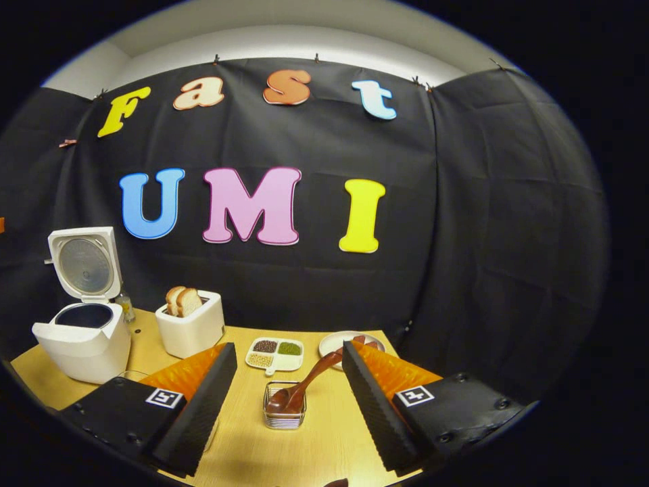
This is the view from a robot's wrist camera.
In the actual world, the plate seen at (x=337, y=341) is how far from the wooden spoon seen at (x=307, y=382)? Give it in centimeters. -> 31.8 cm
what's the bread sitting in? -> the white toaster
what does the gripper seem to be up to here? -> probably handling kitchen items
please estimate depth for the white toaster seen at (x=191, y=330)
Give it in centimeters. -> 42.9 cm
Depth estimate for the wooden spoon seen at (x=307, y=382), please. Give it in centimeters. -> 32.0 cm
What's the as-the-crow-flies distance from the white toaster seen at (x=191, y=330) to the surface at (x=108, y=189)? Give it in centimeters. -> 75.6 cm
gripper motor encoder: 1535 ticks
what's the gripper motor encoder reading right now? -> it's reading 1535 ticks.
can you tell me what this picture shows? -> a fisheye view from a gripper over a wooden table with kitchen items on it, in front of a black curtain decorated with big colorful letters.
